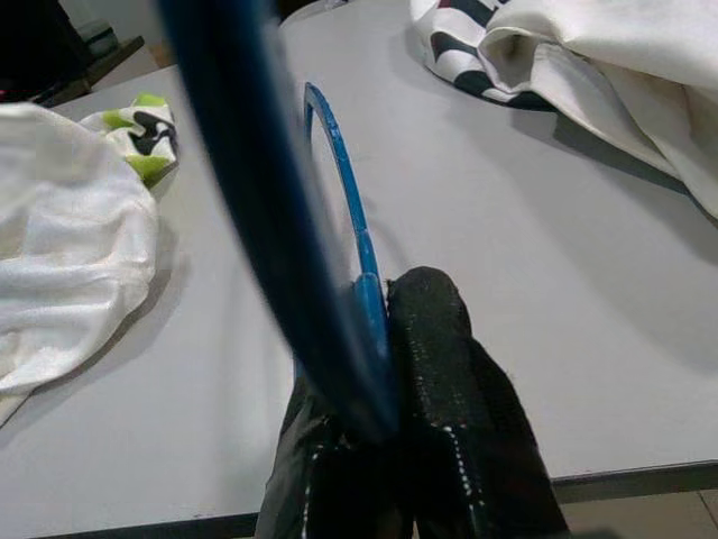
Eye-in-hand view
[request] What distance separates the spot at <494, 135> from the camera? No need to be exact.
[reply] 0.30m.
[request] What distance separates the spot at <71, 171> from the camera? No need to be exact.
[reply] 0.25m.
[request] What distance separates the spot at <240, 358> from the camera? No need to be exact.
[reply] 0.19m.
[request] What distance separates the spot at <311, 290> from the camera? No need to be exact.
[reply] 0.07m.
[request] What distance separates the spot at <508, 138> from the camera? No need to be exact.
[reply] 0.29m.
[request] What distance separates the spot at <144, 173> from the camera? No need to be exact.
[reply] 0.34m.
